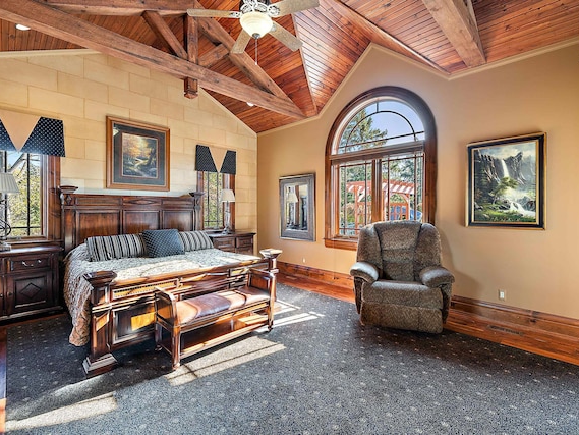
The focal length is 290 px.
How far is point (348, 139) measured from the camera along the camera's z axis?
5.12m

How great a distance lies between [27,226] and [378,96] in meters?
5.28

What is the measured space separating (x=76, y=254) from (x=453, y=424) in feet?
14.0

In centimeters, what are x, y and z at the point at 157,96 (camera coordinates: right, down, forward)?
(-226, -207, 504)

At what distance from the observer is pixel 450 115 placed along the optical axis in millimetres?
3813

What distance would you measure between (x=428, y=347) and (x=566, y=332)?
1507 mm

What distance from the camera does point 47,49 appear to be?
3.96 m

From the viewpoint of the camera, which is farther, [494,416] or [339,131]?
[339,131]

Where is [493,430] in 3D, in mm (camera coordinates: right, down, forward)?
(1246, 1301, 1789)

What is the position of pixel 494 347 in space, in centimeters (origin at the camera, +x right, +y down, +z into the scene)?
(198, 126, 283)

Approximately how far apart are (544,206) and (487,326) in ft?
4.76

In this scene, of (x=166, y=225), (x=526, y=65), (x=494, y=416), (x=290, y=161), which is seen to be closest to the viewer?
(x=494, y=416)

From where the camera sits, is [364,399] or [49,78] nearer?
[364,399]

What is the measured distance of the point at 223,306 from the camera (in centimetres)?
276

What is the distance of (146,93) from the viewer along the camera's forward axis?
4907mm

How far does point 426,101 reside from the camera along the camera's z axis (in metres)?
4.02

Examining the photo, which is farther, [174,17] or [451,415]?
[174,17]

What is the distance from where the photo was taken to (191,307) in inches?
105

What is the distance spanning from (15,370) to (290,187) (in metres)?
4.62

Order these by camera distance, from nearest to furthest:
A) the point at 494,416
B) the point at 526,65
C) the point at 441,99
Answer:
the point at 494,416 → the point at 526,65 → the point at 441,99

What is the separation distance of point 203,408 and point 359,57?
5.06m

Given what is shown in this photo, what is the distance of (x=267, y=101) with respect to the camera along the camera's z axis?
5042mm

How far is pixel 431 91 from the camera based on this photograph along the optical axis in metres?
3.97
